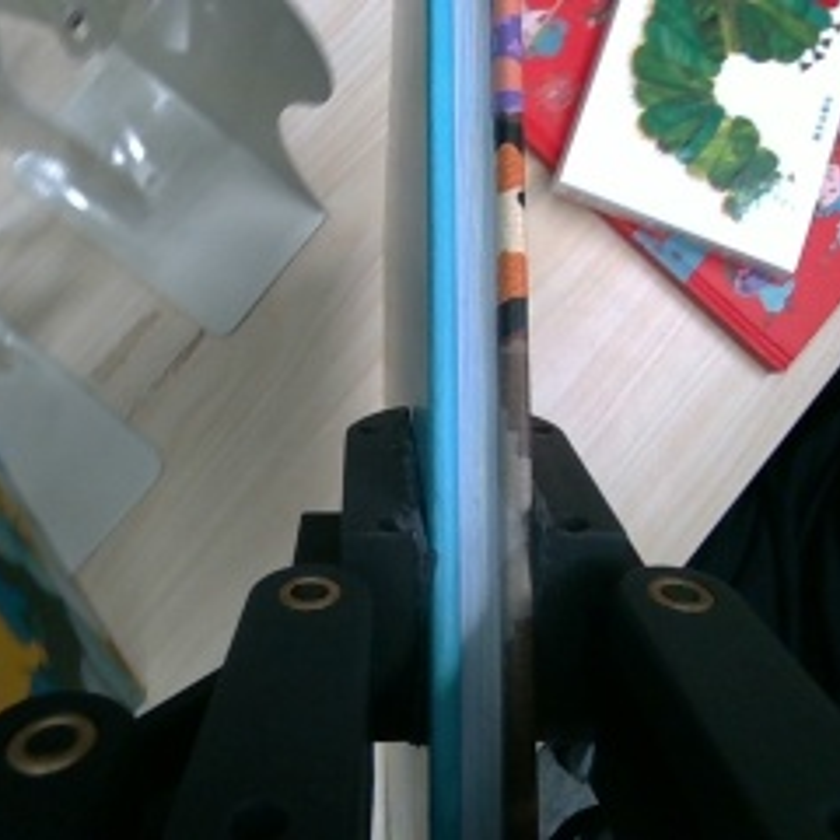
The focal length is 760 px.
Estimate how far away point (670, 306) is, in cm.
39.8
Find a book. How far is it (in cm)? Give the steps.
Position in the image: (719, 82)
Opposite edges: (596, 68), (830, 140)
Apparent span = sqrt((830 - 596)^2 + (140 - 68)^2) = 245 px
Actual span: about 12.5 cm
Depth = focal length * actual span / apparent span = 760 * 12.5 / 245 = 38.8 cm
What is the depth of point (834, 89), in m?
0.385
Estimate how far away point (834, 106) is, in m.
0.384
